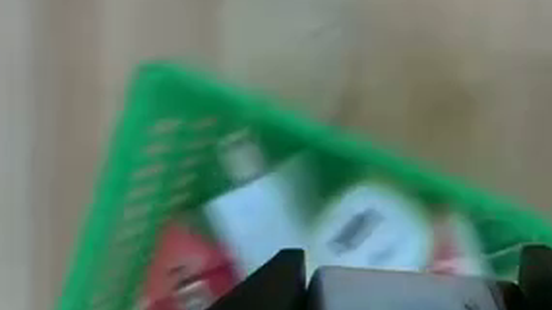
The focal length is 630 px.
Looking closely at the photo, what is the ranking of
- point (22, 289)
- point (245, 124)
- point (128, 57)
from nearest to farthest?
point (245, 124) < point (128, 57) < point (22, 289)

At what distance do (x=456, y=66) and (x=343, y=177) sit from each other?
0.06 m

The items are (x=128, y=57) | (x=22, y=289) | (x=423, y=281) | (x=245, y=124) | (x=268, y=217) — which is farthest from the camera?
(x=22, y=289)

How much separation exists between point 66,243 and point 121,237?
5.7 cm

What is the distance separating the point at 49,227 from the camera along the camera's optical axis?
25.3 cm

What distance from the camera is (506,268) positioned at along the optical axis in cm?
20.2

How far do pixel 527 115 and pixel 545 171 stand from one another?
0.02 metres

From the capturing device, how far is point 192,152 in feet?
0.73

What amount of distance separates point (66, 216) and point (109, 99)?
48 mm

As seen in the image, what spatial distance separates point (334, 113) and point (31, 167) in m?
0.12

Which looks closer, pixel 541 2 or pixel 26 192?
pixel 541 2

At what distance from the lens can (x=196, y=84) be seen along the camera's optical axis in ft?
0.61

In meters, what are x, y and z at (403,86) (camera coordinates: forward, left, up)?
(0.216, -0.044, 0.024)

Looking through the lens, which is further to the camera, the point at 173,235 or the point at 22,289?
the point at 22,289

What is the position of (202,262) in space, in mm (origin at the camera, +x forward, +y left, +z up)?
(206, 23, -34)

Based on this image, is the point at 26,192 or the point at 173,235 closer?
the point at 173,235

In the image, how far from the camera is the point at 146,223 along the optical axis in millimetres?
214

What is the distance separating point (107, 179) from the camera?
0.19 m

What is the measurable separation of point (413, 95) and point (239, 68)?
6.2 cm

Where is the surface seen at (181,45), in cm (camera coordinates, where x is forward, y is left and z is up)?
(23.0, 3.2, 3.8)

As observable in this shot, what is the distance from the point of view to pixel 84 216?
9.81 inches

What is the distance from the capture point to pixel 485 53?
0.684 ft

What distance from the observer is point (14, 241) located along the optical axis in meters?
0.26
